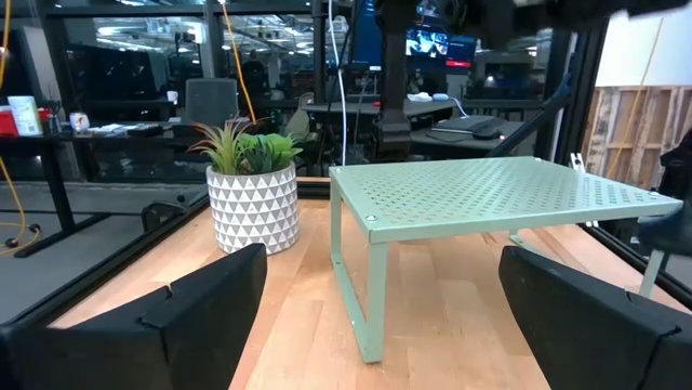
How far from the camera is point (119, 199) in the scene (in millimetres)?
3286

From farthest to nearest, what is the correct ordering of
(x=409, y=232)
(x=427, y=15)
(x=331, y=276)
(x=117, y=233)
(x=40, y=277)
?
(x=117, y=233), (x=40, y=277), (x=427, y=15), (x=331, y=276), (x=409, y=232)

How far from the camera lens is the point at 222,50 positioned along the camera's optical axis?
3.436 meters

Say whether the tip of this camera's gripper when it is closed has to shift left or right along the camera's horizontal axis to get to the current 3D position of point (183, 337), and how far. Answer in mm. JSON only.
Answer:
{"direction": "left", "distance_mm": 41}

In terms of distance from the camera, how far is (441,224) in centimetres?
27.6

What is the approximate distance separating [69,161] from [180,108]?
4.154 ft

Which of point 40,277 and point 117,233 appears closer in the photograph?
point 40,277

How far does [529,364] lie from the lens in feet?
1.065

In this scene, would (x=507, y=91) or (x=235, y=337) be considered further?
(x=507, y=91)

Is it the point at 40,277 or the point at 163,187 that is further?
the point at 163,187

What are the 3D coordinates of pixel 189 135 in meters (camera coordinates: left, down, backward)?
(0.916, -0.362, -2.005)

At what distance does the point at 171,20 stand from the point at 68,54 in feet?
3.645

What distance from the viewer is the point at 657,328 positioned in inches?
2.32

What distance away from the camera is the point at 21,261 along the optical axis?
215.8 centimetres

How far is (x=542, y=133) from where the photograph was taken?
0.773 metres

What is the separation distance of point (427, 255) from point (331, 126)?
0.892 metres

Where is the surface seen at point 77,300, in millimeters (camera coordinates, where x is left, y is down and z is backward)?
(318, 119, -405)

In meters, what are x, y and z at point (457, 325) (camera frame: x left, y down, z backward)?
(-0.118, 0.136, -0.377)

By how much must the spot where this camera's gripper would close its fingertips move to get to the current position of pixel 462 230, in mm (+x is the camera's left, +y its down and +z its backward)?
(-82, 6, -174)

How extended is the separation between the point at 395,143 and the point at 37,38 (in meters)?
4.447

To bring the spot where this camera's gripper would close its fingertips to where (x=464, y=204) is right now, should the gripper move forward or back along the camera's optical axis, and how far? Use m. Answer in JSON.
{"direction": "forward", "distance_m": 0.215}

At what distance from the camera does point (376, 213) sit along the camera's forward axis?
11.65 inches

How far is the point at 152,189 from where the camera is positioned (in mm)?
3557

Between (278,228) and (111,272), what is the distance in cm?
22.5

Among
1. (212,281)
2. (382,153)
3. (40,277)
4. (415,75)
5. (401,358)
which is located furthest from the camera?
(40,277)

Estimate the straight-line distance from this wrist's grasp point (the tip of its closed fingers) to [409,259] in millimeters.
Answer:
422

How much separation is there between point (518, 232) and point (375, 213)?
42.1 cm
